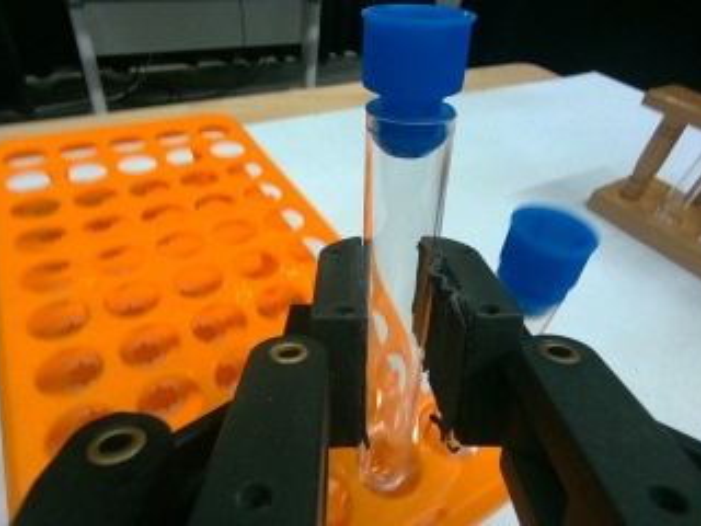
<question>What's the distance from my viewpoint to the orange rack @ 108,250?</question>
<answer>The camera is 18.0 cm from the orange rack @ 108,250.</answer>
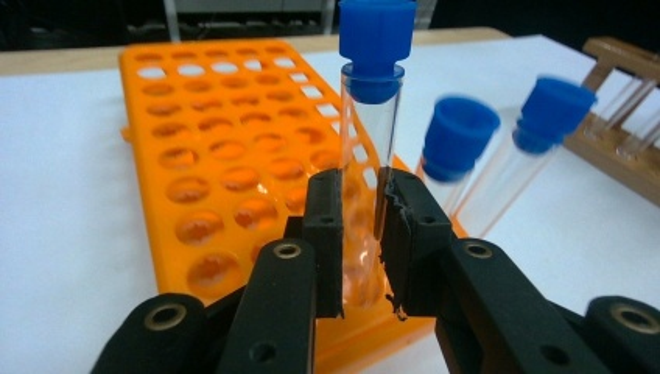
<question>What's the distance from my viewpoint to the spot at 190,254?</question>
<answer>The camera is 12.3 cm from the spot at 190,254.</answer>
